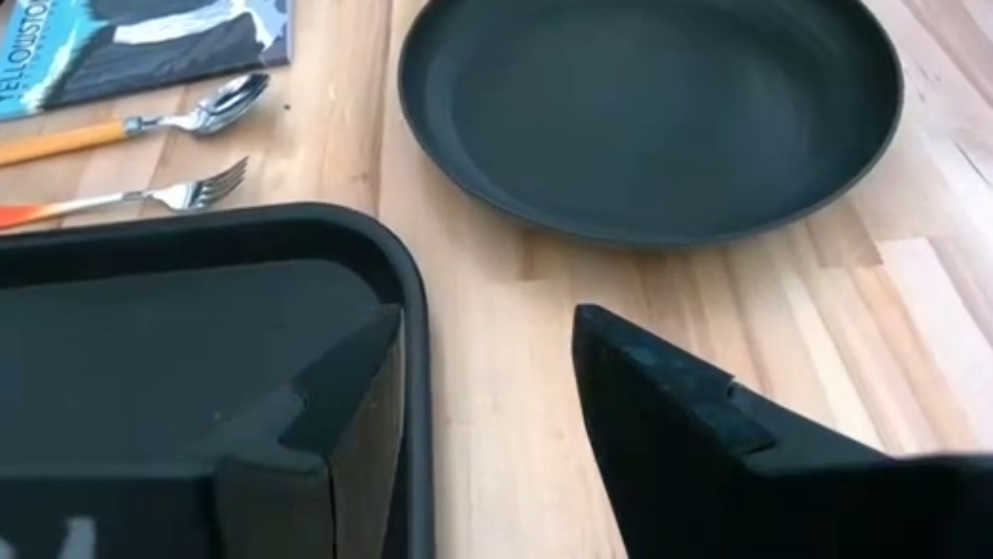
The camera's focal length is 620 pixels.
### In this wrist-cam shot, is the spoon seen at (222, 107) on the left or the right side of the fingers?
left

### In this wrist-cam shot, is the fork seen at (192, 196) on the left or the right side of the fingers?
left

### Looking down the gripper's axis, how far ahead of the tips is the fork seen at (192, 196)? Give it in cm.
23.1 centimeters

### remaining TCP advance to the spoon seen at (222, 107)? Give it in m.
0.277 meters

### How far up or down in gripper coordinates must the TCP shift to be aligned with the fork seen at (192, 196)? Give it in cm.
down by 5.2 centimeters

